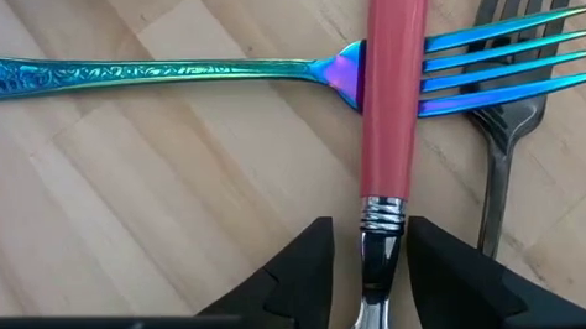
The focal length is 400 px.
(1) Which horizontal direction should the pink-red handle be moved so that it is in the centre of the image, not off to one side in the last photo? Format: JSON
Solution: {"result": "left"}
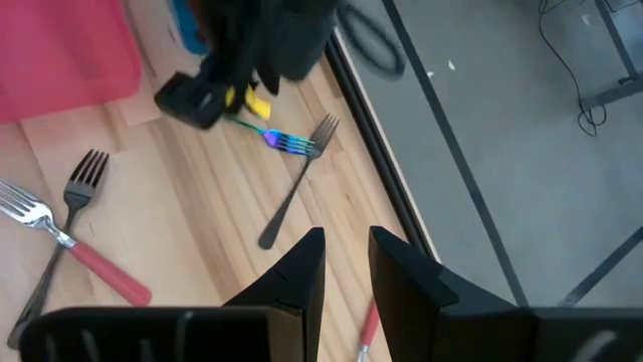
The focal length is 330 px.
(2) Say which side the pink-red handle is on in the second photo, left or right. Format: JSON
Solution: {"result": "left"}
